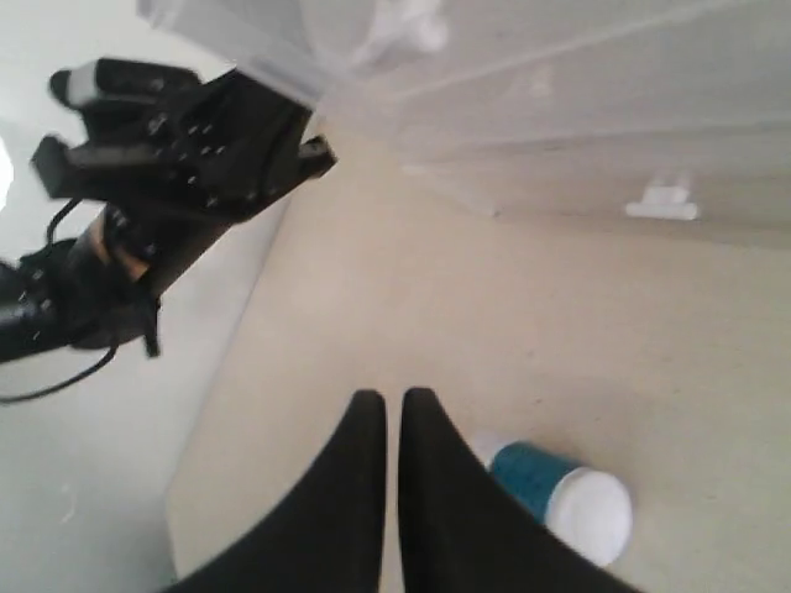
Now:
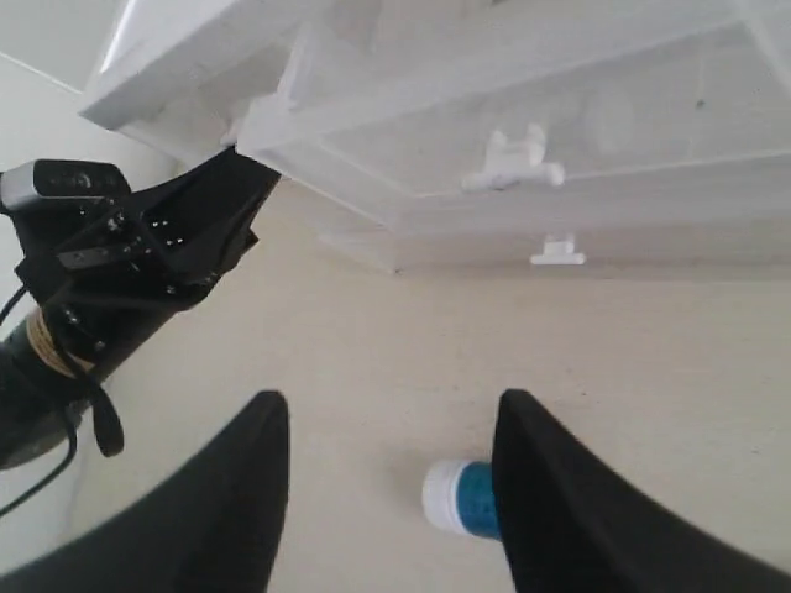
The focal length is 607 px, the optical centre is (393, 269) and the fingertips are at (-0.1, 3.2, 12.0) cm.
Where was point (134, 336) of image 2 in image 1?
[187, 246]
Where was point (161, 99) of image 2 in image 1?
out of view
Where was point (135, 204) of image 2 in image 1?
[174, 107]
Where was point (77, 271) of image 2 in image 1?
[86, 167]
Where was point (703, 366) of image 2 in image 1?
out of view
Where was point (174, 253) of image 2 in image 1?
[206, 163]
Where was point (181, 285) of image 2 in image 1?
[221, 199]
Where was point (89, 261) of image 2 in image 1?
[103, 159]
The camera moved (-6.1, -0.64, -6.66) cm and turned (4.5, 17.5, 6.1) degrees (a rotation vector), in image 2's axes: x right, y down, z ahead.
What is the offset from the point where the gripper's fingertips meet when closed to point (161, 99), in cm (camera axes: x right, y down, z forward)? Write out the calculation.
Match in image 1: out of view, so can't triangulate
Estimated depth ≈ 28.9 cm
Right of the camera = (x - centre x) × depth / focal length = (161 - 393) × 28.9 / 607 = -11.0 cm
Down from the camera = (y - centre y) × depth / focal length = (99 - 269) × 28.9 / 607 = -8.1 cm
From the fingertips = (right, down, depth) - fingertips = (-11.0, -8.1, 28.9) - (-0.1, 3.2, 12.0) = (-10.9, -11.3, 16.9) cm
Is that point where the fingertips would close? no
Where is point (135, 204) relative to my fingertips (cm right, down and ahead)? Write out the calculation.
Match in image 1: (174, 107)
Lens distortion: small
With the camera's turn undone = (174, 107) rotated by (-4.5, -17.5, -6.1) degrees = (-81, 171)
Parallax in x = -81 - 135 = -216 px
Pixels from centre = -81 - 393 = -474 px
Depth = (focal length × move right - pixels from centre × move ahead) / parallax = (607 × (-6.1) - (-474) × (-6.66)) / (-216) = (-3702.7 - 3156.84) / (-216) = -6859.54 / (-216) = 31.8 cm
Right of the camera = (x - centre x) × depth / focal length = (135 - 393) × 31.8 / 607 = -13.5 cm
Down from the camera = (y - centre y) × depth / focal length = (204 - 269) × 31.8 / 607 = -3.4 cm
From the fingertips = (right, down, depth) - fingertips = (-13.5, -3.4, 31.8) - (-0.1, 3.2, 12.0) = (-13.4, -6.6, 19.8) cm
Is that point where the fingertips would close? no
